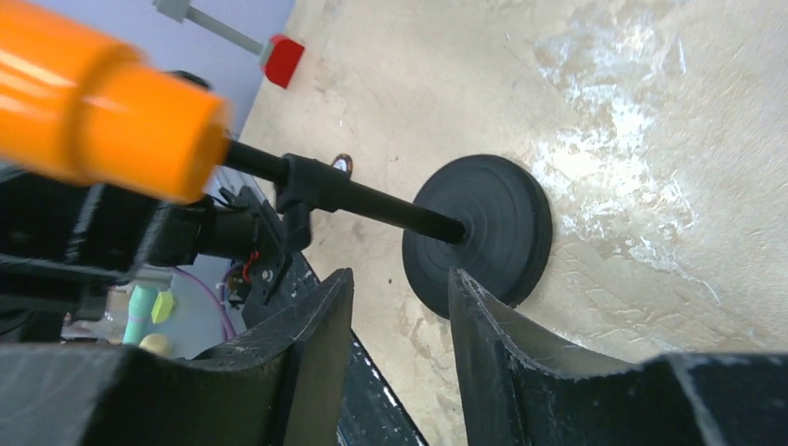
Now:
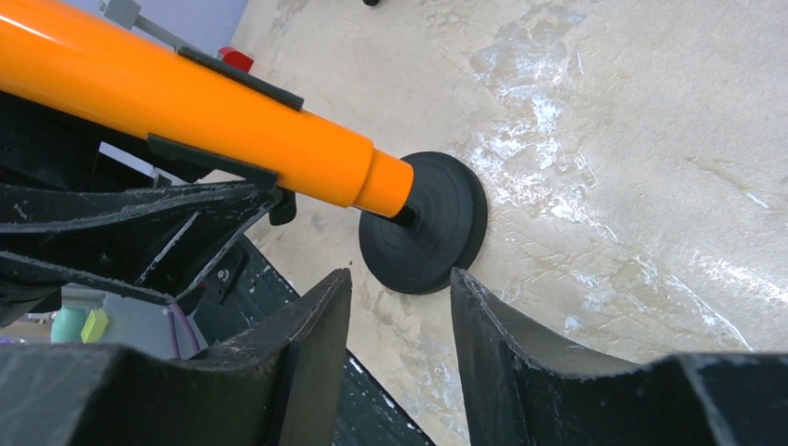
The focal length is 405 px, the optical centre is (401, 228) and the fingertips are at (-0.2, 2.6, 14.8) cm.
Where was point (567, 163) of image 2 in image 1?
[654, 192]
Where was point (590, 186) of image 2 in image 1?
[685, 225]
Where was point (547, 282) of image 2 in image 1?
[617, 343]
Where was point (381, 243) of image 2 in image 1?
[425, 261]
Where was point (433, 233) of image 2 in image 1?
[484, 256]
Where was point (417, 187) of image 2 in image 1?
[467, 197]
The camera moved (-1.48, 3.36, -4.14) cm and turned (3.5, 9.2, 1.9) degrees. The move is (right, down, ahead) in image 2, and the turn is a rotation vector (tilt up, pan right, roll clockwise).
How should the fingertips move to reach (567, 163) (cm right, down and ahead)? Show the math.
In image 1: (654, 192)
Lens distortion: small
Corrected for the turn = (654, 192) rotated by (-3.5, -9.2, -1.9) degrees = (570, 212)
Disparity in y = 212 - 163 = 49 px
Pixels from centre = 212 - 228 = -16 px
Depth = (focal length * move down - pixels from centre * move ahead) / disparity = (405 * 3.36 - (-16) * (-4.14)) / 49 = (1360.8 - 66.24) / 49 = 1294.56 / 49 = 26.4 cm
Right of the camera = (x - centre x) * depth / focal length = (567 - 401) * 26.4 / 405 = 10.8 cm
Down from the camera = (y - centre y) * depth / focal length = (163 - 228) * 26.4 / 405 = -4.2 cm
Offset = (right, down, depth) - fingertips = (10.8, -4.2, 26.4) - (-0.2, 2.6, 14.8) = (11.0, -6.8, 11.6) cm
Between the fingers? no
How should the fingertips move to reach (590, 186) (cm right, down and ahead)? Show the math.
In image 1: (685, 225)
Lens distortion: small
Corrected for the turn = (685, 225) rotated by (-3.5, -9.2, -1.9) degrees = (597, 241)
Disparity in y = 241 - 186 = 55 px
Pixels from centre = 241 - 228 = 13 px
Depth = (focal length * move down - pixels from centre * move ahead) / disparity = (405 * 3.36 - 13 * (-4.14)) / 55 = (1360.8 - (-53.82)) / 55 = 1414.62 / 55 = 25.7 cm
Right of the camera = (x - centre x) * depth / focal length = (590 - 401) * 25.7 / 405 = 12.0 cm
Down from the camera = (y - centre y) * depth / focal length = (186 - 228) * 25.7 / 405 = -2.7 cm
Offset = (right, down, depth) - fingertips = (12.0, -2.7, 25.7) - (-0.2, 2.6, 14.8) = (12.2, -5.3, 10.9) cm
Between the fingers? no
